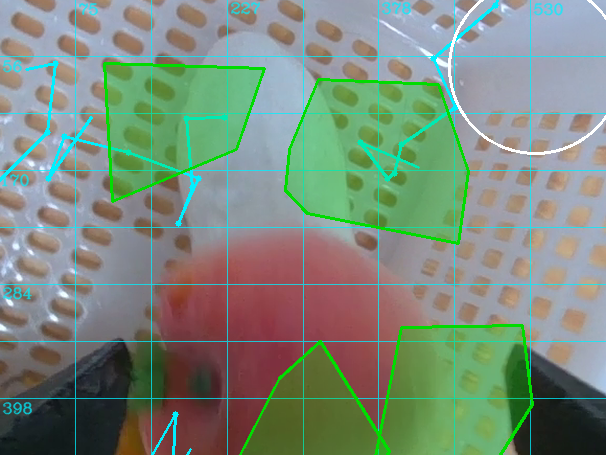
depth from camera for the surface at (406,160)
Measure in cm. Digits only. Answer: 27.4
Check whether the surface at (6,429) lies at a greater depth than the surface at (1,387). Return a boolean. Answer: false
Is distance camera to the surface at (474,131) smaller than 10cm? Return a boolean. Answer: false
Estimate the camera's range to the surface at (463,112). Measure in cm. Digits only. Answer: 27.1
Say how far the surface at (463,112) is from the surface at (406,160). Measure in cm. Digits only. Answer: 2.9
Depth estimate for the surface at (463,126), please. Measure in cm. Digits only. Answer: 26.9
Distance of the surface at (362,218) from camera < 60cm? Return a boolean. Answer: true
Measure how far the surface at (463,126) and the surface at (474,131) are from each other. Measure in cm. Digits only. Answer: 0.6
